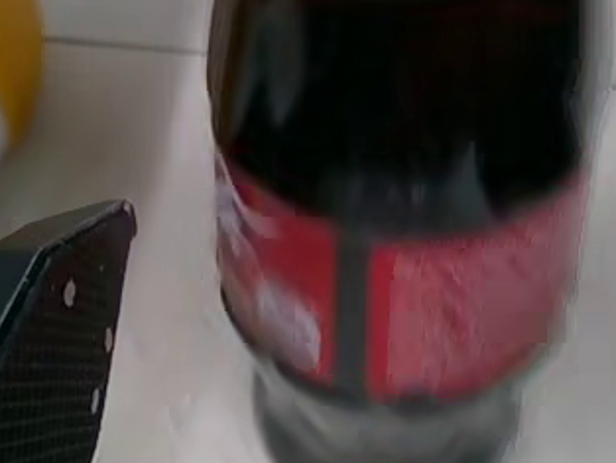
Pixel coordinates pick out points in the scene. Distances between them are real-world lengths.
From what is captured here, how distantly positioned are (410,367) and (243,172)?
34 millimetres

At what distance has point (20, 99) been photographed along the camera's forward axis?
0.729ft

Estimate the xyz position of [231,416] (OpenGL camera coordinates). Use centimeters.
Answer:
(-1.8, -4.3, -18.5)

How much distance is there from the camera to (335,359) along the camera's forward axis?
103 mm

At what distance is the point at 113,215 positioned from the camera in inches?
3.79

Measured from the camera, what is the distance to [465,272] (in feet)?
0.304

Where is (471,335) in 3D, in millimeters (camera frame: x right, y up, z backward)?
(21, -13, -101)

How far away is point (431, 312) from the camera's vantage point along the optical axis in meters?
0.096

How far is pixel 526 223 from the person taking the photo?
0.301ft

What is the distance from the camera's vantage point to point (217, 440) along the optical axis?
18.2 centimetres

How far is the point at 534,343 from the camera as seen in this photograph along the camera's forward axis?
111mm

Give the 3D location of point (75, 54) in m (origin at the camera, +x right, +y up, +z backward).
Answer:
(-0.078, 0.059, -0.254)

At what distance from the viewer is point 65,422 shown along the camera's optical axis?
7.7 centimetres
